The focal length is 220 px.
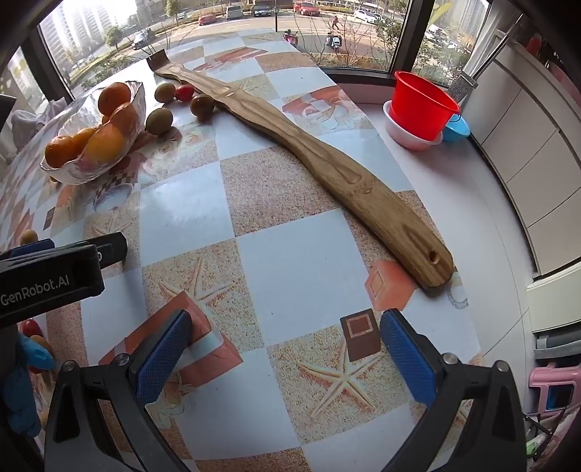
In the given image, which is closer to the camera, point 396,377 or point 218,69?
point 396,377

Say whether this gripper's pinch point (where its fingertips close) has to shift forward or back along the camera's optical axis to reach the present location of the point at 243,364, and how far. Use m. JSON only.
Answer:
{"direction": "back", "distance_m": 0.025}

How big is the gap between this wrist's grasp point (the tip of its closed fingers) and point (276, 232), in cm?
4.6

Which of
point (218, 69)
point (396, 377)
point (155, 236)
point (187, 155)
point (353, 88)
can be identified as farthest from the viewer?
point (353, 88)

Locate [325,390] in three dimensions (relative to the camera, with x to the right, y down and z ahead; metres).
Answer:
(0.021, 0.075, 0.099)

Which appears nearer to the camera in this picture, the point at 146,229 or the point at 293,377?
the point at 293,377

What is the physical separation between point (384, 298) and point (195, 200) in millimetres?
133

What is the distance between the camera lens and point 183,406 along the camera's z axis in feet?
0.306

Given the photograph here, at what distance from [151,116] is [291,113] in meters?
0.126

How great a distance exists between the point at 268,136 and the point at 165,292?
0.439 feet

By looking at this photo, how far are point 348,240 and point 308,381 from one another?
0.082m

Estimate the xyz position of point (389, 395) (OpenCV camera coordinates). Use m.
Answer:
(0.059, 0.083, 0.095)

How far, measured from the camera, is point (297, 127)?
146 millimetres

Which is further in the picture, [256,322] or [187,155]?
[187,155]

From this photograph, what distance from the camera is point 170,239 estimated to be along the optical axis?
129 mm

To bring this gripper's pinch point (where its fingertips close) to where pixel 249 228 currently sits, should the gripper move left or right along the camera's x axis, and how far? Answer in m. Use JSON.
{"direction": "left", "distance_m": 0.022}

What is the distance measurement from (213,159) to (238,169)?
2.3 cm

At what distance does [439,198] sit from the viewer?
2.384 ft

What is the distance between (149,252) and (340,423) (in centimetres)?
15.4

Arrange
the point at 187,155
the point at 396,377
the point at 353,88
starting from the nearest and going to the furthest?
the point at 396,377 → the point at 187,155 → the point at 353,88

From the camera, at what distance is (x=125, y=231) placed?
131 mm

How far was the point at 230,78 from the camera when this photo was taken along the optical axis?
0.196m

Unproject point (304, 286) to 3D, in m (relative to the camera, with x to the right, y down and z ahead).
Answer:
(0.011, 0.021, 0.119)

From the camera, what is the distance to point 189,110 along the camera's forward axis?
17.6 centimetres

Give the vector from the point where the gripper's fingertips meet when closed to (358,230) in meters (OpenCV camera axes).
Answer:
(0.043, -0.047, 0.000)

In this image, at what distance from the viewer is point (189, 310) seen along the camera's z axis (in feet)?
0.373

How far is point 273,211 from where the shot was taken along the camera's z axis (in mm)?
135
